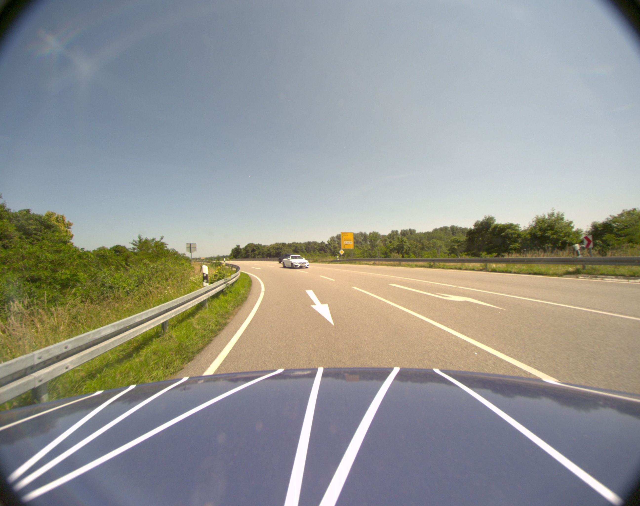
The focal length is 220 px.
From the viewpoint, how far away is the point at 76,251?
8092 mm

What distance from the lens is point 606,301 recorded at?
19.2 feet

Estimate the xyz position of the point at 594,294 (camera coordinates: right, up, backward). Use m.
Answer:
(8.20, -1.17, -6.74)

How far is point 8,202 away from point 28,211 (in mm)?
1685

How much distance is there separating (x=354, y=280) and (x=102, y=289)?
1072 centimetres

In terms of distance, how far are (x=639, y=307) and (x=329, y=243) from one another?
50.9 metres

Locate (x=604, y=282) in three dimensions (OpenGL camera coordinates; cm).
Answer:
(1032, -97, -819)

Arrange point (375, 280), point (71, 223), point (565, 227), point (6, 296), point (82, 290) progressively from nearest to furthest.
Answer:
point (6, 296) < point (82, 290) < point (375, 280) < point (565, 227) < point (71, 223)

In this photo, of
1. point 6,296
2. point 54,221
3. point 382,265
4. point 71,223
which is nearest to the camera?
point 6,296

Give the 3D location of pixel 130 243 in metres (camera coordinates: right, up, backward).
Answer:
(-28.73, 1.82, -33.83)

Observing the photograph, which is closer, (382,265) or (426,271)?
(426,271)

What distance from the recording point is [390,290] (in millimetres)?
9111

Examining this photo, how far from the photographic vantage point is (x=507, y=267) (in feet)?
44.1

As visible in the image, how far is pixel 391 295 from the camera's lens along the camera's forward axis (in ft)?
26.7

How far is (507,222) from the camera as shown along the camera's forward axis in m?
28.3

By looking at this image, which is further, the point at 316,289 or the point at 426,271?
the point at 426,271

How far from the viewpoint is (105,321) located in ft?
16.5

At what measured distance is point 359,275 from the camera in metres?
15.3

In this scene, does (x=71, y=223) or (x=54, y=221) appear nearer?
(x=54, y=221)

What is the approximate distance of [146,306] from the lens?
22.4 feet

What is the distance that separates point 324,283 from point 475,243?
31340 mm

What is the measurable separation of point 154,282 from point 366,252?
4013cm

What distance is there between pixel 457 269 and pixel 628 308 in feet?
30.9
